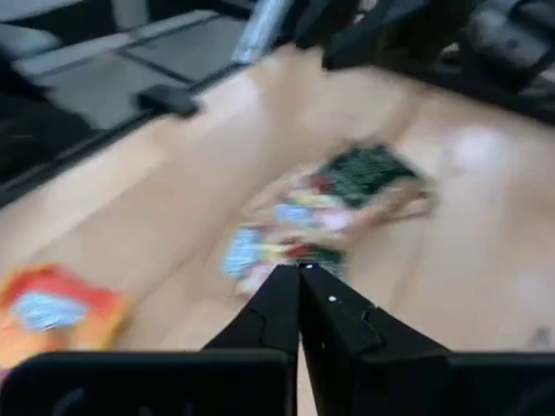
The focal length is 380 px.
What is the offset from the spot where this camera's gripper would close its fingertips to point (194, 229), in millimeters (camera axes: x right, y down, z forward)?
(-58, -6, 124)

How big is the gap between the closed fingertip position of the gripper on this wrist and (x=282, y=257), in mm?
110

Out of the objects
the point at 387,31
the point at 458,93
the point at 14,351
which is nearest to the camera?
the point at 14,351

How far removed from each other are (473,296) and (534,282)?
1.95 inches

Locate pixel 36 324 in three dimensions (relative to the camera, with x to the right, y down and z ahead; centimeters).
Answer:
(-10.5, 5.1, 15.9)

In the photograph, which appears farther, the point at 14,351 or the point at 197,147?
the point at 197,147

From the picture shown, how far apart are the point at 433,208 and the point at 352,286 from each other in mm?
106

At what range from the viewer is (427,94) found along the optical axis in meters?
0.436

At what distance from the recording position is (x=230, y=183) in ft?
0.886

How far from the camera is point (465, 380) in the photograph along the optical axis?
0.037 meters

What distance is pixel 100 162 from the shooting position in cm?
26.6

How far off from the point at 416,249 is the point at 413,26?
13.4cm

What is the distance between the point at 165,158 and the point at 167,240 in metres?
0.081

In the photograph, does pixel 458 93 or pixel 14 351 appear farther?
pixel 458 93

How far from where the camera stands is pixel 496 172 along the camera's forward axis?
33.3 centimetres

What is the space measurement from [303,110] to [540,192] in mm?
215

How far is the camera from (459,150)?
0.352 metres

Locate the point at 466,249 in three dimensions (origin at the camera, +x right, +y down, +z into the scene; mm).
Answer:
(127, 28, 257)

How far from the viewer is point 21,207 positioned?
0.224 meters

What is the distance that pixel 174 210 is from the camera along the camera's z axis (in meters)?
0.242

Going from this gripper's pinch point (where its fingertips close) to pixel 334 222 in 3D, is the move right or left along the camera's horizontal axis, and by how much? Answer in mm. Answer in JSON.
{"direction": "right", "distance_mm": 29}

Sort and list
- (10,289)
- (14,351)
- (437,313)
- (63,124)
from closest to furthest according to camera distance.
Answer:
(14,351) < (10,289) < (437,313) < (63,124)

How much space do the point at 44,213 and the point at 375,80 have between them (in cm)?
36.9

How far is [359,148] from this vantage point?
279 millimetres

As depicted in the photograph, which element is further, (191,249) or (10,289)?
(191,249)

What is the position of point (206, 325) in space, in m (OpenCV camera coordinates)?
(-0.036, 0.059, 0.188)

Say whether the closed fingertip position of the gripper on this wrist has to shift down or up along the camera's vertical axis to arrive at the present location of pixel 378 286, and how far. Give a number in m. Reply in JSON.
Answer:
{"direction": "down", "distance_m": 0.027}
